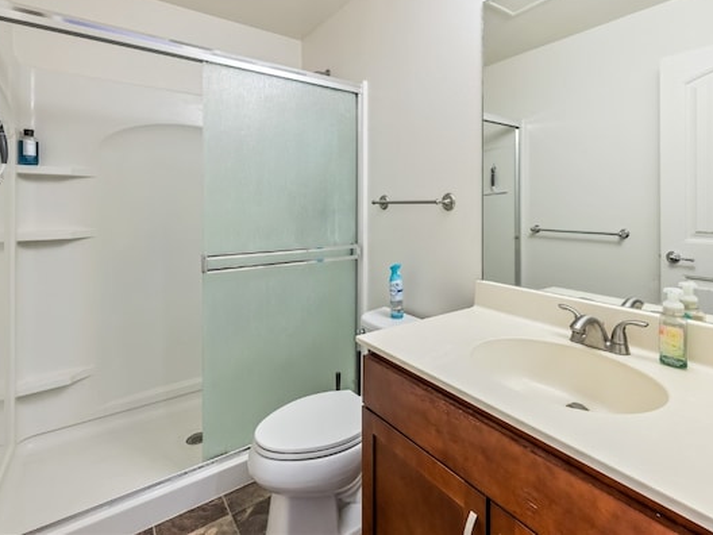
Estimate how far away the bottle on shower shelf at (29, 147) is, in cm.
169.9
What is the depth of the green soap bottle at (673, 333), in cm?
86.1
